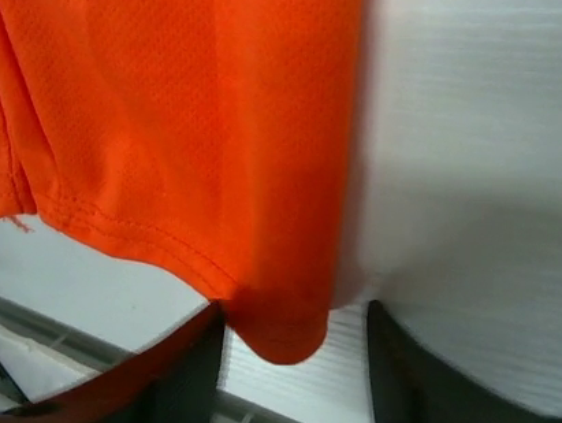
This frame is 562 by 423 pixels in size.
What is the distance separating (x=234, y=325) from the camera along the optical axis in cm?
14.9

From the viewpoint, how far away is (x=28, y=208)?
0.19 meters

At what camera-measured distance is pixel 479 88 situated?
0.10 m

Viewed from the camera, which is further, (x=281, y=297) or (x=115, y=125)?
(x=115, y=125)

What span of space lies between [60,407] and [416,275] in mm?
83

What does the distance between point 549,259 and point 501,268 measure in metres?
0.01

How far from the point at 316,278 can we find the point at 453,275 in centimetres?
3.3

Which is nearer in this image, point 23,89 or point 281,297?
point 281,297

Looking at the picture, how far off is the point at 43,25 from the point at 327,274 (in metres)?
0.10

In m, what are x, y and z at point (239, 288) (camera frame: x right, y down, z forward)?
(-0.011, 0.020, 0.142)

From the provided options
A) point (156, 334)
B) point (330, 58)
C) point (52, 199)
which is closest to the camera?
point (330, 58)

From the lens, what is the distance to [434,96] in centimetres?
10.1

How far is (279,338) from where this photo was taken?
0.14 metres

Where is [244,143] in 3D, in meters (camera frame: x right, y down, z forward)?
(-0.008, -0.015, 0.120)

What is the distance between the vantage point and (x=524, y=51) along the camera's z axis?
0.09 metres

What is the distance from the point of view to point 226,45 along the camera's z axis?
0.381 feet

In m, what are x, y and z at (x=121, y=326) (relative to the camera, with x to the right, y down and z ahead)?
(-0.073, 0.053, 0.247)

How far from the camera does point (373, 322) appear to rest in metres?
0.13

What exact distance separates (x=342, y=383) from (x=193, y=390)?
0.257 ft

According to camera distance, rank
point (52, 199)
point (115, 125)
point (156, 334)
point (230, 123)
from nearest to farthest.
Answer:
1. point (230, 123)
2. point (115, 125)
3. point (52, 199)
4. point (156, 334)

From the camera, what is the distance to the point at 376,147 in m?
0.12

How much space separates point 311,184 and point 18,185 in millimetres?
116
